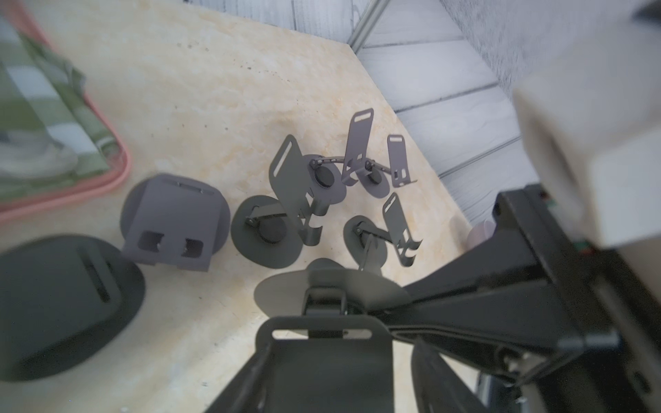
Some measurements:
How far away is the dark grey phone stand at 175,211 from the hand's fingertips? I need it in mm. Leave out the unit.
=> 182
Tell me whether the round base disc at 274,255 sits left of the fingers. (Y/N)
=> Y
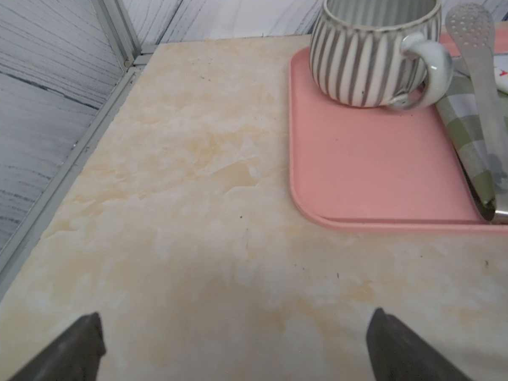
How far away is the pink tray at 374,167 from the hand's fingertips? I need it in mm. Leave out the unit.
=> 172
